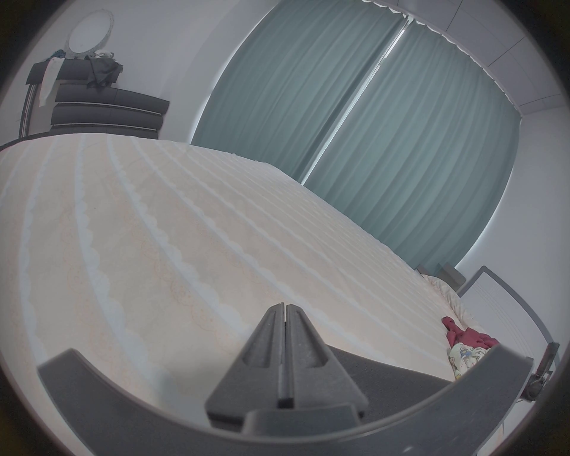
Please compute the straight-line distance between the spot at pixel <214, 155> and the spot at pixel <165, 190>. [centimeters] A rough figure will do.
43 centimeters.
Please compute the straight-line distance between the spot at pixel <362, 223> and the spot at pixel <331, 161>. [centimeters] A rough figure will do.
61 centimeters.
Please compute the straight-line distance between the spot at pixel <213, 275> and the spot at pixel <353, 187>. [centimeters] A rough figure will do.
135 centimeters.
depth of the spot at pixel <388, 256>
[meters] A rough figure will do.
0.72 meters.
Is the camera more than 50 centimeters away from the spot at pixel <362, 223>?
Yes.
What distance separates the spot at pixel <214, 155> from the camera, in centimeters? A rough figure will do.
56 centimeters.
